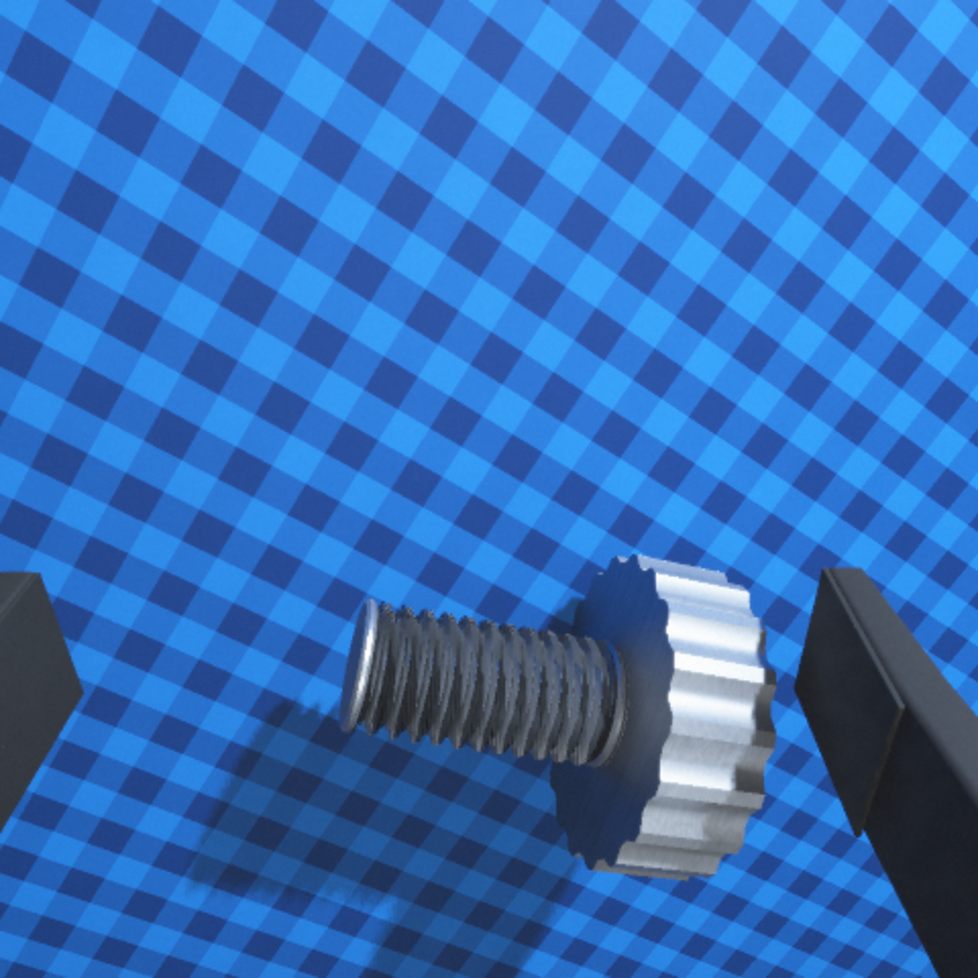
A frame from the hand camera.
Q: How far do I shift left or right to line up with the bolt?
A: right 2.5 centimeters
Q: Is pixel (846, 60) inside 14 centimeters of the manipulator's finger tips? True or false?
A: true
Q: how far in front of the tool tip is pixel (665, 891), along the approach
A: 1.8 centimeters
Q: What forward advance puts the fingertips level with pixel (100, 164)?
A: 3.3 centimeters
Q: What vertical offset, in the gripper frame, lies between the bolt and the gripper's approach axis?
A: down 1.3 centimeters
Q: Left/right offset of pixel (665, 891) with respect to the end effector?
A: right 4.4 centimeters
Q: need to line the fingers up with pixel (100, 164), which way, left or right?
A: left
